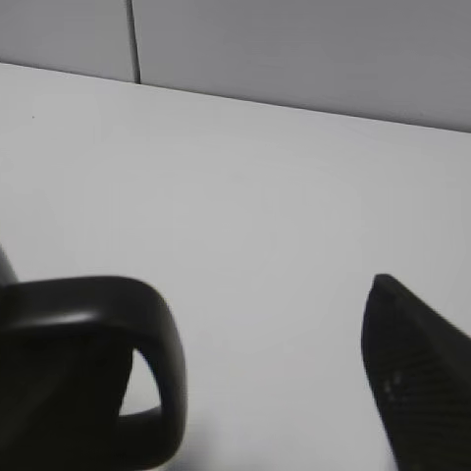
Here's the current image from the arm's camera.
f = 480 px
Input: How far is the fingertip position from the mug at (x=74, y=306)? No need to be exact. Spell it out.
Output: five centimetres
